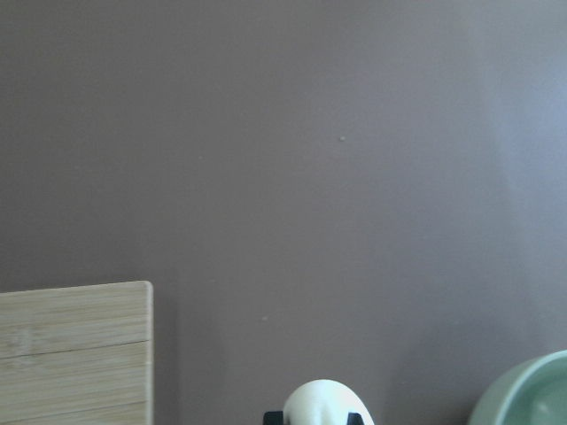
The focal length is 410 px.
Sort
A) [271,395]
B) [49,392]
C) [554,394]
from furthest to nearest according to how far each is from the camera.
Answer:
[554,394], [271,395], [49,392]

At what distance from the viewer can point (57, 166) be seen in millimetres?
260

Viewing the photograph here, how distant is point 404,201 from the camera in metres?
0.31

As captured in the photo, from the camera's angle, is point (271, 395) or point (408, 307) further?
point (408, 307)

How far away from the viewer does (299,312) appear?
0.877ft

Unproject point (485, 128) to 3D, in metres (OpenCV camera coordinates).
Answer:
(0.171, -0.073, 0.350)

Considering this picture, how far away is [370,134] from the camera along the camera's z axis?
1.057 feet

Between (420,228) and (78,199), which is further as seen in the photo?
(420,228)

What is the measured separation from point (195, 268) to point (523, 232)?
0.26 meters

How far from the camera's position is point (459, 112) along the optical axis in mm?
349

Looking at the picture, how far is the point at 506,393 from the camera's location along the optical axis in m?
0.23

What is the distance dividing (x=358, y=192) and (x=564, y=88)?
0.819 ft

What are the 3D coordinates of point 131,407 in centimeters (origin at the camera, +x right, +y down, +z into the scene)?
(-8.0, 10.1, 21.6)

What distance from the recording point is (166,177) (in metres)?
0.28

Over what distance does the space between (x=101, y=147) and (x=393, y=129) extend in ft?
0.71

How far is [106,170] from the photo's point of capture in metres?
0.27

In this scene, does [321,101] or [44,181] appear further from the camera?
[321,101]

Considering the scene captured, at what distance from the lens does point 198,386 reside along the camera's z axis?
240mm

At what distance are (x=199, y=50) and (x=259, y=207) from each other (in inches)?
5.11

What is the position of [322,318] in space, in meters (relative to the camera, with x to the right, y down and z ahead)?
(0.025, 0.068, 0.270)

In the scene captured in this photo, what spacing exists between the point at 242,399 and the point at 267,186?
0.14 m

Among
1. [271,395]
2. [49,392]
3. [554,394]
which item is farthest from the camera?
[554,394]

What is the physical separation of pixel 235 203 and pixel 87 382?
135mm
